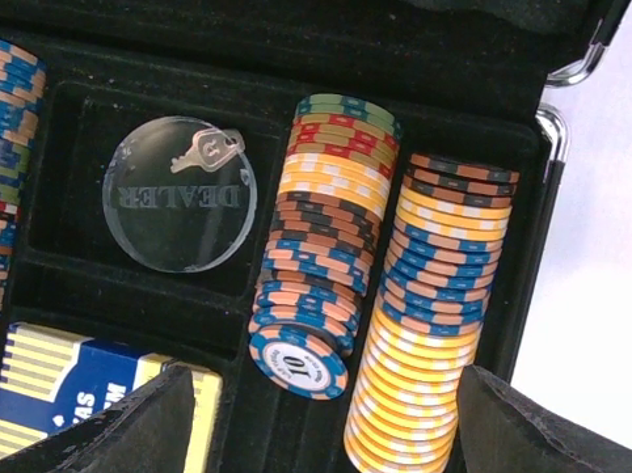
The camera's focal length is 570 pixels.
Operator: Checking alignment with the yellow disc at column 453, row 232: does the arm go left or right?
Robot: right
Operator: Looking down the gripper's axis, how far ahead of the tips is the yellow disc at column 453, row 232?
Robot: 58 mm
